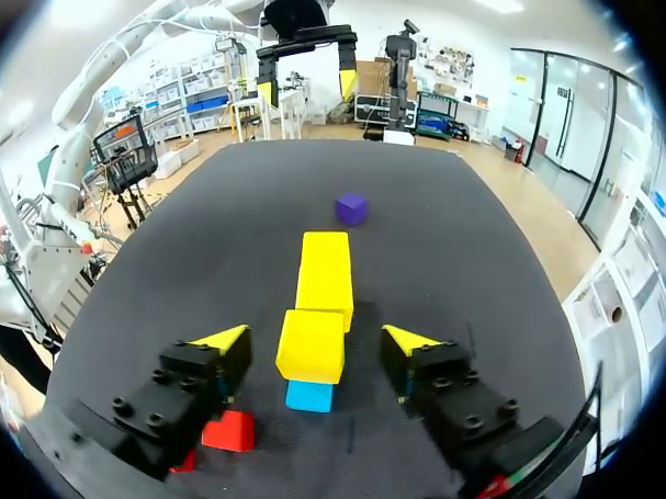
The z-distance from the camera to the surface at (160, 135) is 278.9 cm.
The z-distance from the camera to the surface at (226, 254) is 26.3 cm.
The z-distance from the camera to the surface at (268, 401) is 14.7 cm.
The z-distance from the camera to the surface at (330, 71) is 300.3 cm.
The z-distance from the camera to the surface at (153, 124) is 190.4 cm.
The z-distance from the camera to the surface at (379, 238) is 28.7 cm.
